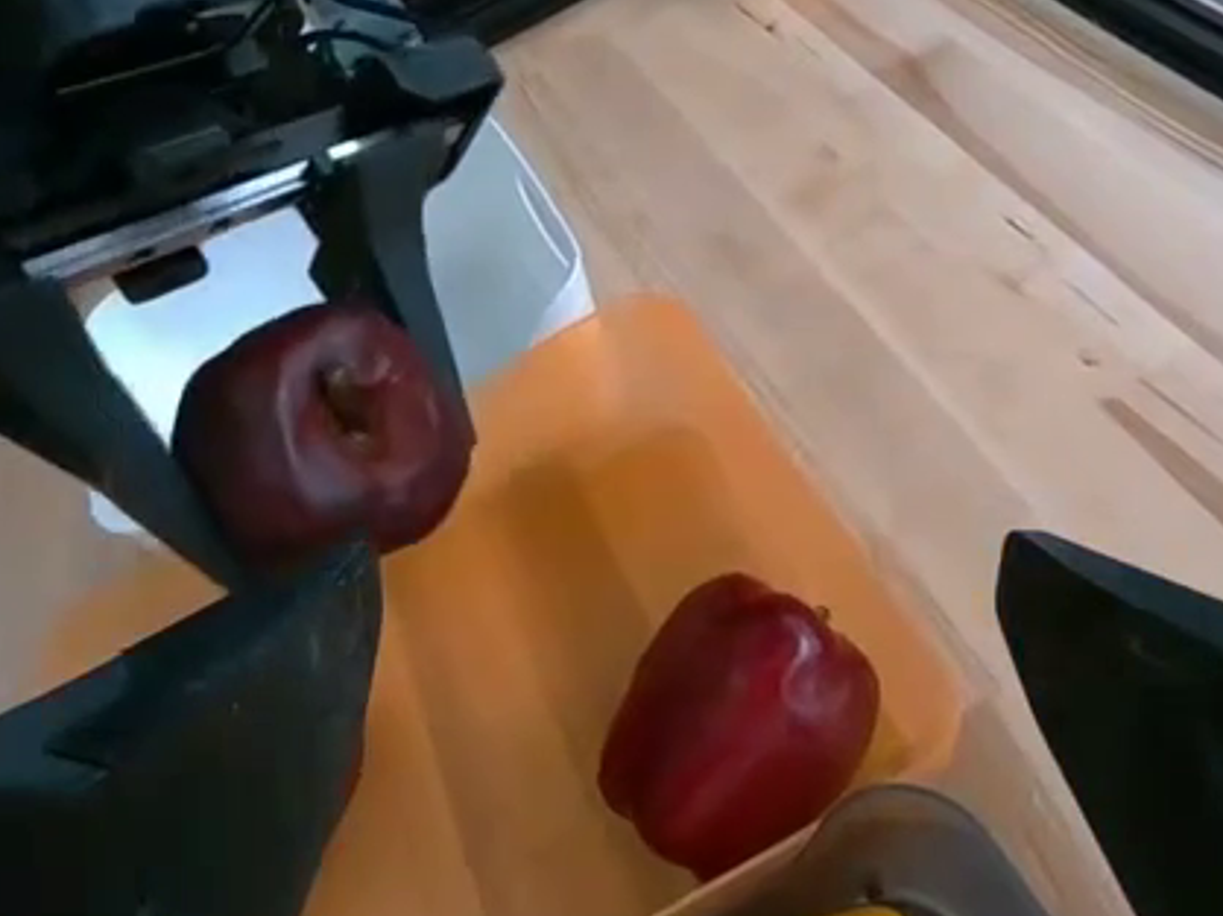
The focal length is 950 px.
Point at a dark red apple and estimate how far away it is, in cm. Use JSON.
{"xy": [320, 428], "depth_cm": 20.0}
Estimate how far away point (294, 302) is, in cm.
43.3
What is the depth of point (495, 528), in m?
0.378
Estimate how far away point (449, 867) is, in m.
0.307
